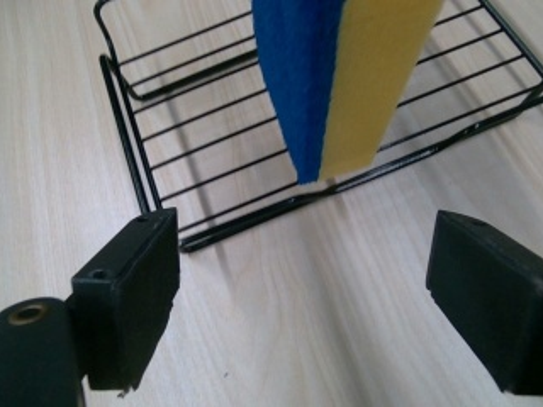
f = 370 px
(1) Does the camera see the sponge seen at (341, 80) from a shorter distance than the spot at pixel (489, 282)? Yes or no?
Solution: No
(2) Which one is more in the foreground, the spot at pixel (206, 180) or the spot at pixel (323, 27)?
Solution: spot at pixel (323, 27)
(3) From where the camera stands, is the spot at pixel (333, 102) or the spot at pixel (509, 380) closer?
Solution: spot at pixel (509, 380)
(4) Which is at a greater distance from the camera, the spot at pixel (162, 290) or the spot at pixel (379, 117)?
Solution: spot at pixel (379, 117)
(5) How far is it from the spot at pixel (162, 290) over to the spot at pixel (333, 102)? Report lengths in mm. Digits only.
Solution: 73
